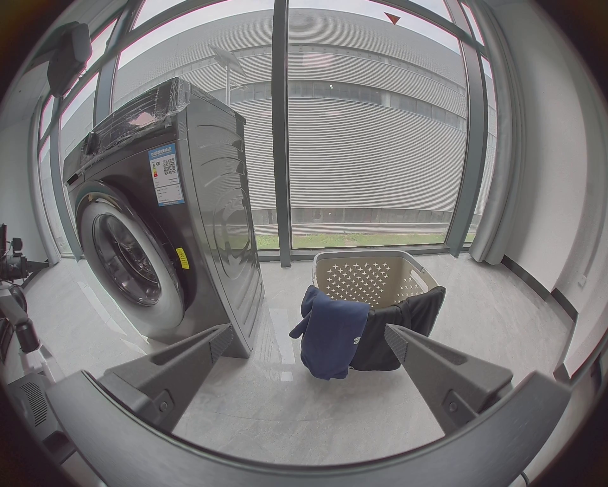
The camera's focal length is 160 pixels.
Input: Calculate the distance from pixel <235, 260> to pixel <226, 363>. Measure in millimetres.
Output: around 425 mm
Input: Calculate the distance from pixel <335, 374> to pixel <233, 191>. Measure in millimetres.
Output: around 642 mm
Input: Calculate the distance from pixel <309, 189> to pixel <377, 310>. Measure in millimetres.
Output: around 850 mm
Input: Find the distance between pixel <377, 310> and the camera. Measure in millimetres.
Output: around 380 mm
